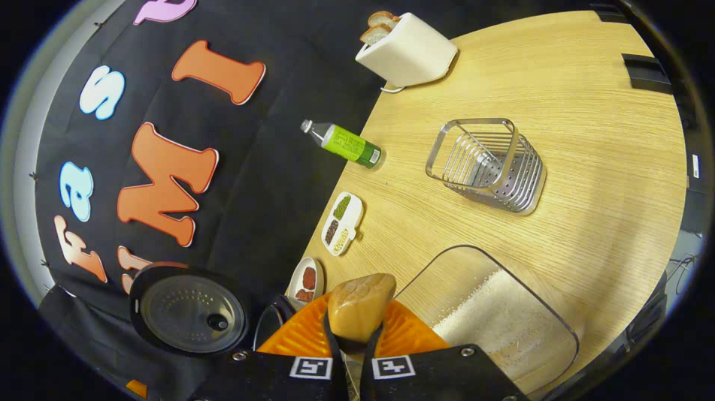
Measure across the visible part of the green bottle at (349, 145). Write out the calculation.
True span ≈ 19.6 cm
Opposite edges: (301, 123), (380, 160)
Span in pixels = √((380 − 301)² + (160 − 123)²) = 87 px
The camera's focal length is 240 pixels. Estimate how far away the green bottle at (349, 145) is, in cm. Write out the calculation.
Depth = focal length × true span ÷ span in pixels = 240 × 19.6 ÷ 87 = 54.1 cm
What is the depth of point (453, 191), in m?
0.339
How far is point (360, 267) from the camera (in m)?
0.469
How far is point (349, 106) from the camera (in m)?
0.743
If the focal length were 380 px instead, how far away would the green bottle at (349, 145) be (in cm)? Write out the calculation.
Depth = focal length × true span ÷ span in pixels = 380 × 19.6 ÷ 87 = 85.6 cm
